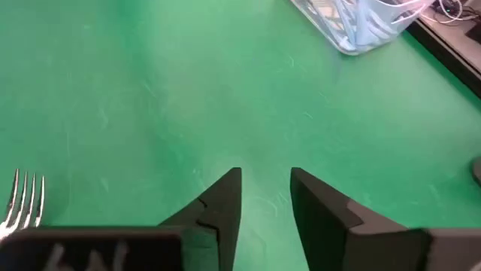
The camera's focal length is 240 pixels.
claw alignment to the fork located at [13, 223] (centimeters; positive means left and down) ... +18.2, +6.9
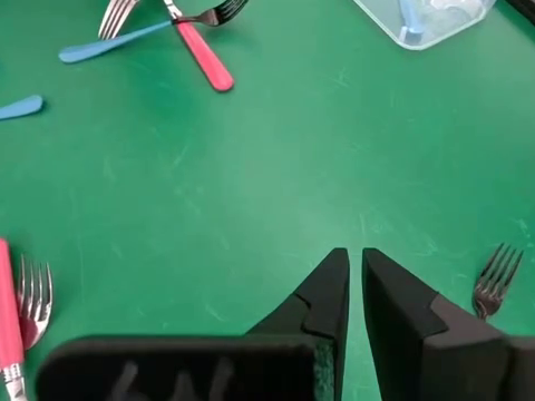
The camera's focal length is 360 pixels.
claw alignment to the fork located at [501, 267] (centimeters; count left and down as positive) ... -12.9, +9.1
